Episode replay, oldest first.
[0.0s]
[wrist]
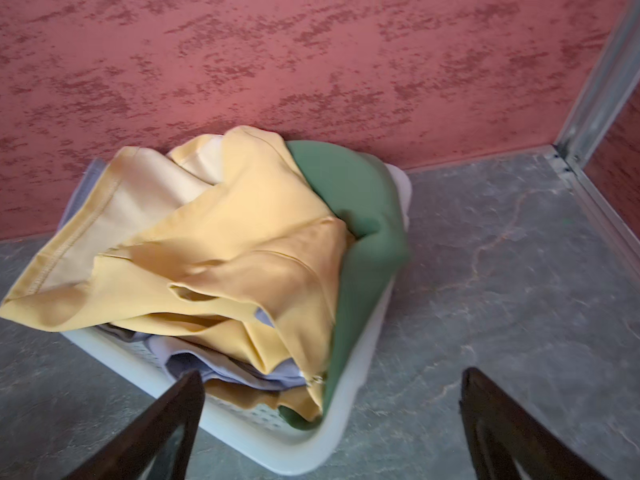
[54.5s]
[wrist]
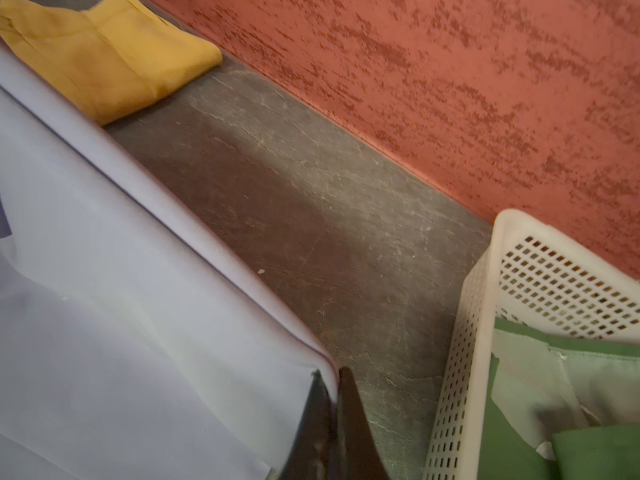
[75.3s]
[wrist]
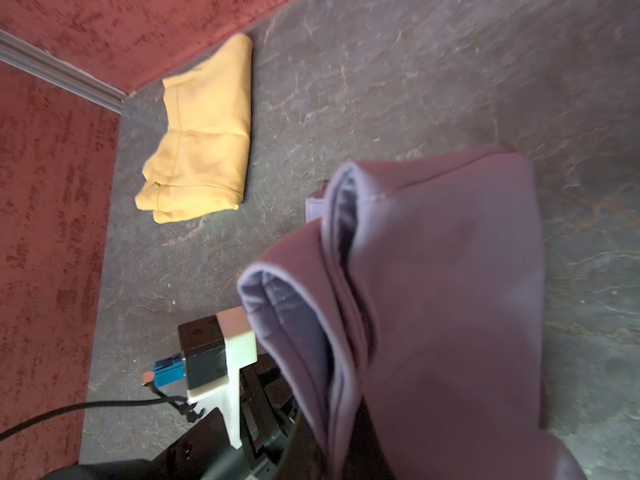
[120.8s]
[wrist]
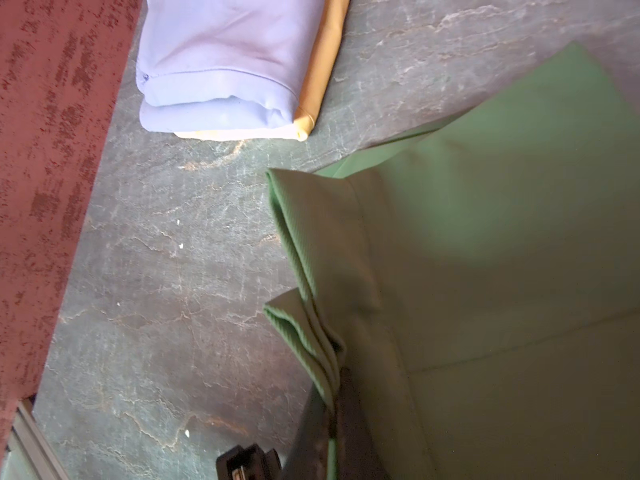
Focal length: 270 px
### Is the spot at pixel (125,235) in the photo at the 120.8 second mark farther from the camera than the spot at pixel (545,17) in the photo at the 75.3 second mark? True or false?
True.

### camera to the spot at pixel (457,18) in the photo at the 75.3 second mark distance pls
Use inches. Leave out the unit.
9.8

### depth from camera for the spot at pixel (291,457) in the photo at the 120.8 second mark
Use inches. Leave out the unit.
2.5

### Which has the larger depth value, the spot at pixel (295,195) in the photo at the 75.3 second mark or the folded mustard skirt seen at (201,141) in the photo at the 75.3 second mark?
folded mustard skirt seen at (201,141) in the photo at the 75.3 second mark

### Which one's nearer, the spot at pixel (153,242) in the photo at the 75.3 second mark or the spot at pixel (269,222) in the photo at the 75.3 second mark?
spot at pixel (269,222) in the photo at the 75.3 second mark

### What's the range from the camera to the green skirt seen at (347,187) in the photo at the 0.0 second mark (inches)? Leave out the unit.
10.2

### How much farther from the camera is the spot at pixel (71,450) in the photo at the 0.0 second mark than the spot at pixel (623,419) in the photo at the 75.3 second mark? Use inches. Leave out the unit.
5.6

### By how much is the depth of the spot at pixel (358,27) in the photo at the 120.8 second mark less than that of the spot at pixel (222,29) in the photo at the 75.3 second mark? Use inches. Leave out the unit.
8.1

